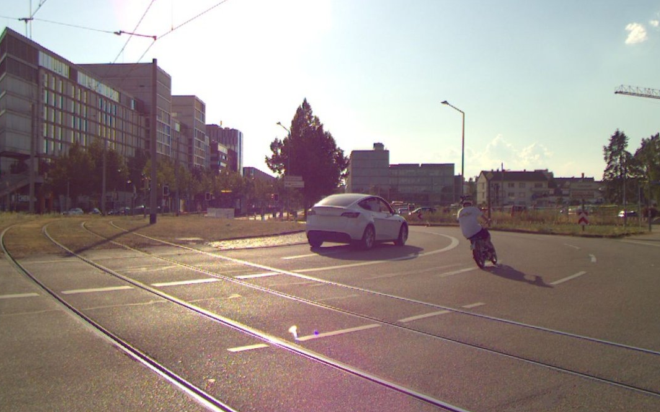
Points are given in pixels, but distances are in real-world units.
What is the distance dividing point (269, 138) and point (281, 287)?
71.0 metres

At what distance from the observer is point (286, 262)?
42.4 ft

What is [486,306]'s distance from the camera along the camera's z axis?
28.2 ft

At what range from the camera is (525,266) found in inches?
550

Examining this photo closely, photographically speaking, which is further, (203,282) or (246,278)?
(246,278)

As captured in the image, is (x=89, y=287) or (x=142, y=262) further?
(x=142, y=262)

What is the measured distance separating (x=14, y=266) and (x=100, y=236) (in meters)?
7.06

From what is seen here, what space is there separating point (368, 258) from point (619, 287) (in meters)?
5.40

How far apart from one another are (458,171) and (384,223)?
121 feet

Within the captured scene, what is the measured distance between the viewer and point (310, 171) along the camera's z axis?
76.2m

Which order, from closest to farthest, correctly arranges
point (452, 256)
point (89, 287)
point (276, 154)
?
point (89, 287) < point (452, 256) < point (276, 154)

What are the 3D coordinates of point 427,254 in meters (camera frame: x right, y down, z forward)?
(2.50, 1.19, 16.10)

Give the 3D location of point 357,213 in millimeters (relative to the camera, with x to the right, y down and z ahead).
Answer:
(755, 197, 17620)

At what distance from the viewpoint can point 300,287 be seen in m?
9.85

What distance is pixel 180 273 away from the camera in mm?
10821

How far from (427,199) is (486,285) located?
187 feet

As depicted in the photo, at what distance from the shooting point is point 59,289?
880cm

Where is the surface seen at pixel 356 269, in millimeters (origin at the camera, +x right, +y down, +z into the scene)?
(491, 1204, 12269)

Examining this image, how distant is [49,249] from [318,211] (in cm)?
714

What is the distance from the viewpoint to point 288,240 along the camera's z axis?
19.2 meters

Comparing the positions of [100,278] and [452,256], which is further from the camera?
[452,256]

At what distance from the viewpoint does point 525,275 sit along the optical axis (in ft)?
40.3

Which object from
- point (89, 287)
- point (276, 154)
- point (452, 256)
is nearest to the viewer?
point (89, 287)
